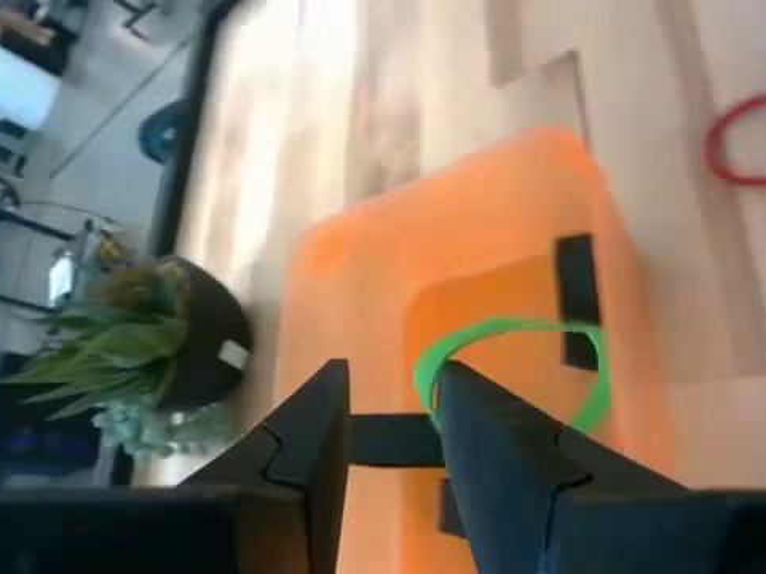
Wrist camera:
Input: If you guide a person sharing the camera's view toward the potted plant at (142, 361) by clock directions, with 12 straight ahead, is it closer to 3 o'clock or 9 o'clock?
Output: 9 o'clock
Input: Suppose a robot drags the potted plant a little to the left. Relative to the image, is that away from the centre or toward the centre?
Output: Away from the centre
